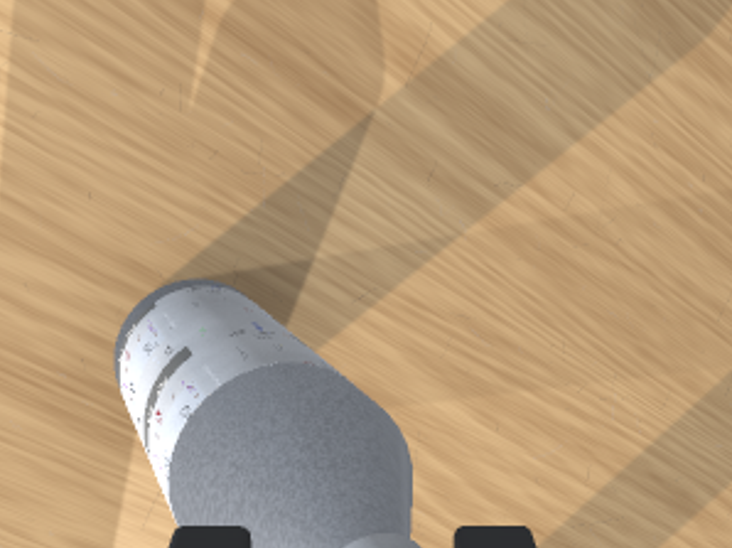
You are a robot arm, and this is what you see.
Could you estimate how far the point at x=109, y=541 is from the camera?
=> 14.9 inches.
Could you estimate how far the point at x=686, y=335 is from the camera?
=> 18.9 inches.
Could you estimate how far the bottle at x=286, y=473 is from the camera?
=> 8.5 inches.
